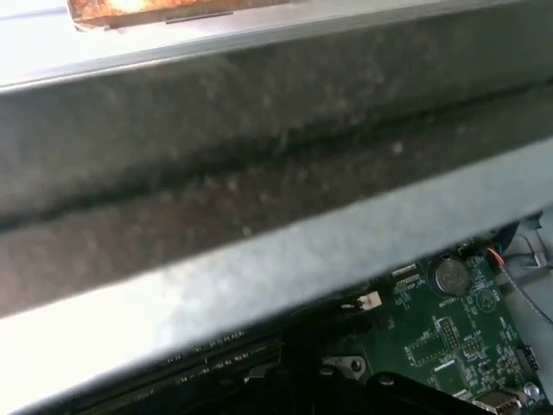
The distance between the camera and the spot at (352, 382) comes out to 10 centimetres.
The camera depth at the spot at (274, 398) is 9 centimetres.
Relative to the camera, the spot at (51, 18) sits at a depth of 20 centimetres.
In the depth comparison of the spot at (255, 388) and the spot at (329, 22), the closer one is the spot at (255, 388).
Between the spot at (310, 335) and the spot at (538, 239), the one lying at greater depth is the spot at (538, 239).
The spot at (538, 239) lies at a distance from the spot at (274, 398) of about 22 centimetres.
